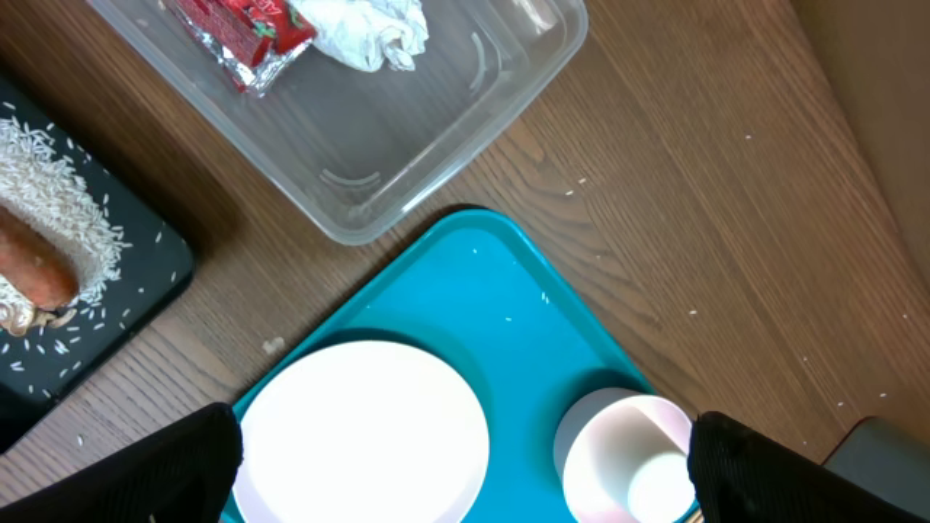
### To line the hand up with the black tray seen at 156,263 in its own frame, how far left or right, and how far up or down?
19.8cm left, then 5.9cm down

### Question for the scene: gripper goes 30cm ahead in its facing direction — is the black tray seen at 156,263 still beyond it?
no

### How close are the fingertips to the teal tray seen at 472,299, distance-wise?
about 27.0cm

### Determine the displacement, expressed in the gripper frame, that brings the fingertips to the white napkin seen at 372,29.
5.6cm left, then 7.4cm up, then 23.9cm forward

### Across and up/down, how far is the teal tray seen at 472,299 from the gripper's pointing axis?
0.4cm right, then 11.3cm down

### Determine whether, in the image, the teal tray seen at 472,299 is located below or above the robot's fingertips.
above

